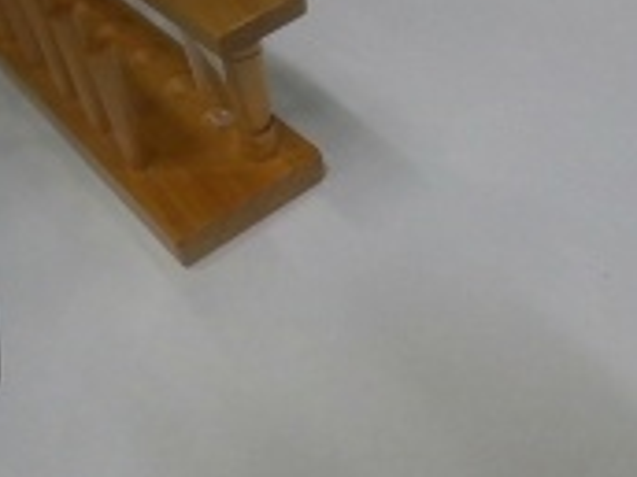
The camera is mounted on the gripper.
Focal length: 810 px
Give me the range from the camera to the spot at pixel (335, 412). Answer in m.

About 0.253 m

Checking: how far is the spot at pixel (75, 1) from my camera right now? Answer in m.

About 0.397 m

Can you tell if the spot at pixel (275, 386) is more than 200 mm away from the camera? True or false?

True

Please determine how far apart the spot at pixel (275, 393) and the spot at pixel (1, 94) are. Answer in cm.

About 21.5 cm

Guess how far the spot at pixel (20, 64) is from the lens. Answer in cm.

About 36.8 cm

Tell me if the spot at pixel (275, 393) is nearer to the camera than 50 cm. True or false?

True

